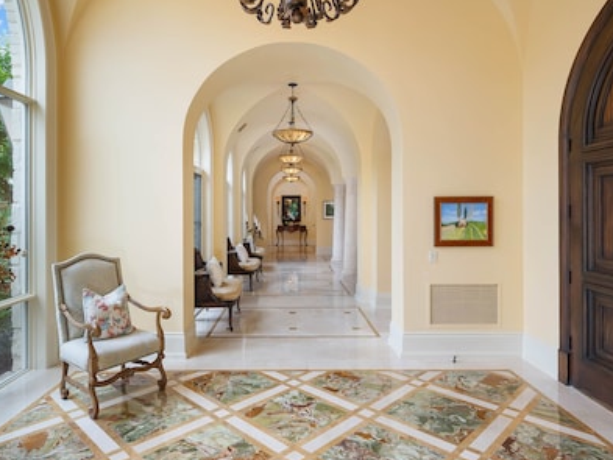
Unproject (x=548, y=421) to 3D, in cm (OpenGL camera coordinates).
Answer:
(181, -142, -321)

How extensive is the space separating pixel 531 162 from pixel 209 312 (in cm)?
494

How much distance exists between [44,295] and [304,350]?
2.80 m

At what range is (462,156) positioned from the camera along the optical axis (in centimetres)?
440

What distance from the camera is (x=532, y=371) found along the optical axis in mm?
4161

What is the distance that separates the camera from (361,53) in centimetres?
424

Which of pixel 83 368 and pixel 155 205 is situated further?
pixel 155 205

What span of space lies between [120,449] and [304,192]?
17.3 meters

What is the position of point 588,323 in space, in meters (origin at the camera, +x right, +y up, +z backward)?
(2.45, -0.80, -3.68)

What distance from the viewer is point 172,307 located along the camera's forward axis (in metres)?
4.33

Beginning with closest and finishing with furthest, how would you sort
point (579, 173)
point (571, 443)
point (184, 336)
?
point (571, 443)
point (579, 173)
point (184, 336)

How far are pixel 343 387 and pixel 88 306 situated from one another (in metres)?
2.36

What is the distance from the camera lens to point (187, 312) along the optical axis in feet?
14.6

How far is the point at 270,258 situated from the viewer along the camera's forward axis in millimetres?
14831

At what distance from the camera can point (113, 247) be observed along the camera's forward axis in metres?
4.25

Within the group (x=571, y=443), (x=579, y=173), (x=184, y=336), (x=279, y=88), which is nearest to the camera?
(x=571, y=443)

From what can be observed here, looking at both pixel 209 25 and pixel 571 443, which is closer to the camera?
pixel 571 443

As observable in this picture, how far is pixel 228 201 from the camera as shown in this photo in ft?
33.0

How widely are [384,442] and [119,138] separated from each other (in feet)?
12.3

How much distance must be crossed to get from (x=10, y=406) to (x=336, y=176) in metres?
10.3

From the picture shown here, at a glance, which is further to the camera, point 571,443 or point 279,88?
point 279,88

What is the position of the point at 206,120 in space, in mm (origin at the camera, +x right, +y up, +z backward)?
(-1938, 2124, -7594)

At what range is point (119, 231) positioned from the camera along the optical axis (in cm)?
425
